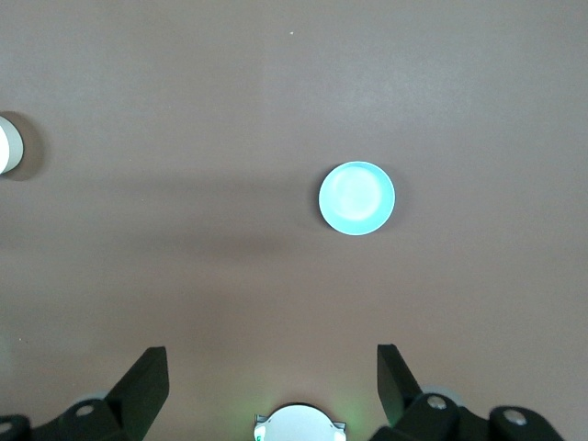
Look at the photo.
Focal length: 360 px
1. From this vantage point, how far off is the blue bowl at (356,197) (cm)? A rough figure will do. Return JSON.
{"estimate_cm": 60}
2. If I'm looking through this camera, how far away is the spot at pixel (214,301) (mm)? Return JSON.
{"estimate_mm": 684}
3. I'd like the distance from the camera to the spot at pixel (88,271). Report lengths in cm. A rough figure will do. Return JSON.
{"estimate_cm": 69}
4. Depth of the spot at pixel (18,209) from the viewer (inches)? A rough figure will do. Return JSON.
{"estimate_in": 26}
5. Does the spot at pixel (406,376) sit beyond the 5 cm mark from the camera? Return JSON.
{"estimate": true}
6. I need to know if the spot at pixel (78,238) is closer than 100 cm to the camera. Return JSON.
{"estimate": true}
